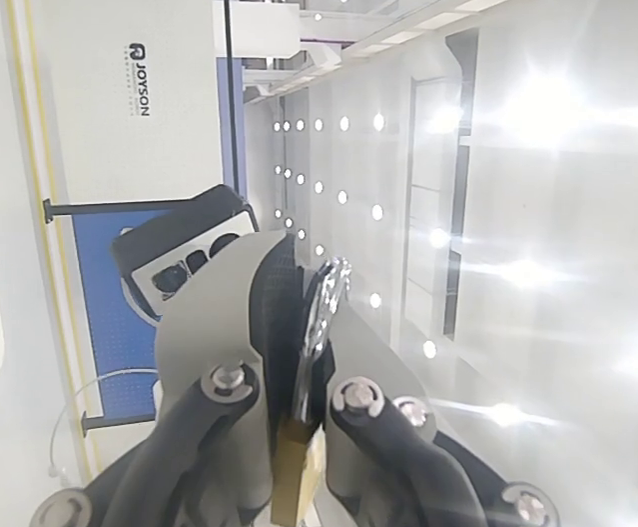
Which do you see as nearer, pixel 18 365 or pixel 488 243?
pixel 18 365

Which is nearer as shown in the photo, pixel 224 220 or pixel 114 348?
pixel 224 220

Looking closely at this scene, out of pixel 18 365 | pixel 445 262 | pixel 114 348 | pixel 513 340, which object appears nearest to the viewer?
pixel 18 365

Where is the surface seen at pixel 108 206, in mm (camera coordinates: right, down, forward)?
(-1313, -355, 2954)

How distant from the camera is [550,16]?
14.937ft

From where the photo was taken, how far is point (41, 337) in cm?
275.2

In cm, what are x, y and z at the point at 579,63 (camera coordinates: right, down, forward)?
(233.3, -178.8, 427.8)

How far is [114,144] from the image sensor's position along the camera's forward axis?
2857 mm

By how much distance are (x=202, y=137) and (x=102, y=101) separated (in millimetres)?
601

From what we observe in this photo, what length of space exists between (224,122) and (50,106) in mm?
1001

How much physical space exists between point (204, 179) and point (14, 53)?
1249 mm

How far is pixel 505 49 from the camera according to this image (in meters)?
5.075

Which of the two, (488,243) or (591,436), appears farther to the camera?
(488,243)

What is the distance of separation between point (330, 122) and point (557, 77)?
512.0 centimetres

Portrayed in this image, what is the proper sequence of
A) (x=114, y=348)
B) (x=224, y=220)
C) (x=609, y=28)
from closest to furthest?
(x=224, y=220)
(x=114, y=348)
(x=609, y=28)

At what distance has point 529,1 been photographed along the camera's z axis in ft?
15.711

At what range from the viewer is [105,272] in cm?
306.6

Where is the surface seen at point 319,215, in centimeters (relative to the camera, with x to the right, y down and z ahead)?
(0.2, -98.1, 987.7)

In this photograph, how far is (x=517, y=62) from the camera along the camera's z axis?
4.937m

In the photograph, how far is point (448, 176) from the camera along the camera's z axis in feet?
20.750

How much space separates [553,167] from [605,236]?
85.9 cm

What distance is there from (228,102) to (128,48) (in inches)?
24.73

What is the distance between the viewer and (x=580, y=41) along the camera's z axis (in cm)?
424.9
